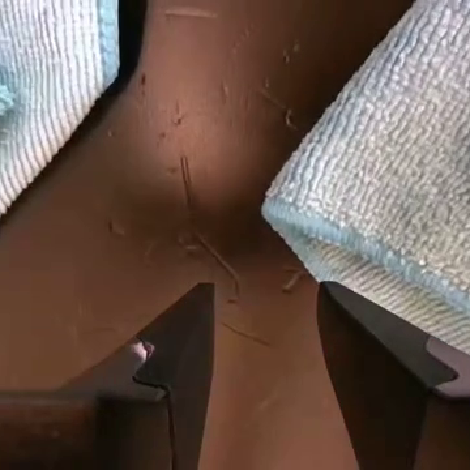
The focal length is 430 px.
(1) how do i move the hand so it points straight at the pale grey-blue microfiber towel at pixel column 461, row 201, left/right and up/down
Measure in cm. Use signs: + is right and up.
Solution: [+4.5, +2.8]
(2) Could you estimate how far the pale grey-blue microfiber towel at pixel column 461, row 201 is from the camera, in cm?
Solution: 10.2
